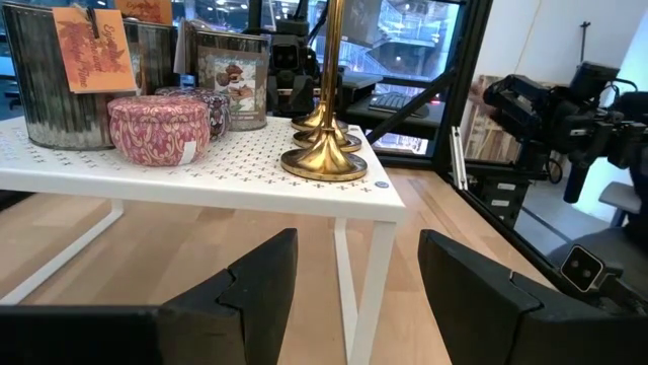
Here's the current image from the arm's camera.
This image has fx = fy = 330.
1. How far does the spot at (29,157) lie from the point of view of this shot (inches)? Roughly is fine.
8 inches
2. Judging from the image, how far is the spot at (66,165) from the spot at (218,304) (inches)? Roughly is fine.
8 inches
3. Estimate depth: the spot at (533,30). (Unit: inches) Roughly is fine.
116 inches
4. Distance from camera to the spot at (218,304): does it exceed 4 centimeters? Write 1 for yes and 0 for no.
1
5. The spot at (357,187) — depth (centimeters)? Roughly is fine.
23 centimeters
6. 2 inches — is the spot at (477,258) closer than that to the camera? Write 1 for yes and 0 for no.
0
